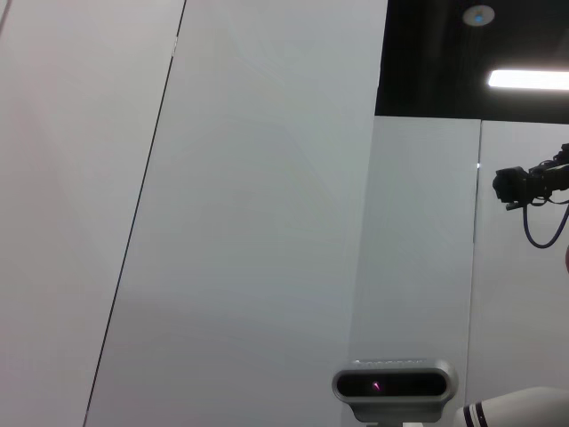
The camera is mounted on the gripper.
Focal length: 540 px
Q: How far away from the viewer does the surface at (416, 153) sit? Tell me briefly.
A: 5.1 ft or so.
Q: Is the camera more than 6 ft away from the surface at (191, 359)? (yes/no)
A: No
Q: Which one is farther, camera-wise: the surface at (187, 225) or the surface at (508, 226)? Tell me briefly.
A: The surface at (508, 226) sits farther back.
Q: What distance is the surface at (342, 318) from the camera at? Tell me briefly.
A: Around 2.7 ft.
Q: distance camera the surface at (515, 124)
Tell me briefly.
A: The camera is 5.1 ft from the surface at (515, 124).
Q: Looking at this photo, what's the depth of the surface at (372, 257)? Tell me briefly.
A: That's 4.8 ft.
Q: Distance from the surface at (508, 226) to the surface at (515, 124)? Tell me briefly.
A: Best guess: 1.0 ft.
